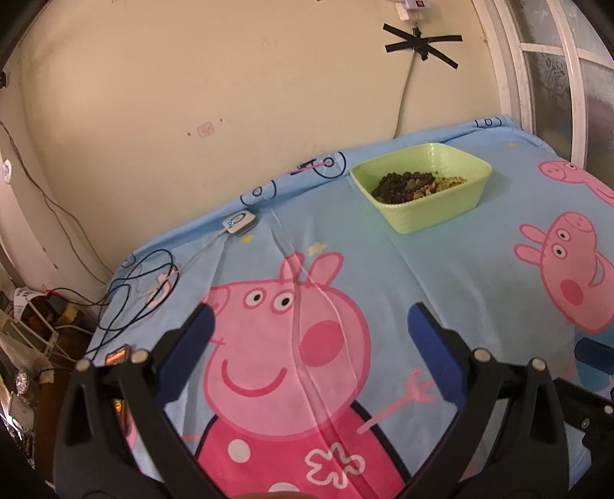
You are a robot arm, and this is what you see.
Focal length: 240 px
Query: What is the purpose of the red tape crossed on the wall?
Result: The tape is black; its purpose is unclear.
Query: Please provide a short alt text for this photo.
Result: A gripper is positioned over a cartoon-pig cloth on which a green tub with dark and tan contents rests.
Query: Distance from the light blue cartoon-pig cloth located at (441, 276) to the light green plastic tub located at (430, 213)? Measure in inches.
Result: 3.1 in or so.
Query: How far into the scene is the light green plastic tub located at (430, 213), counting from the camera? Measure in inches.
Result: About 9.7 in.
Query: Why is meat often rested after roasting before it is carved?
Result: Resting allows the juices to redistribute, so the meat remains moister when it is cut.
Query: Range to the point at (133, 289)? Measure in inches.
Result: It's 17.0 in away.
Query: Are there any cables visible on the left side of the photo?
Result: Yes, several dark cables.
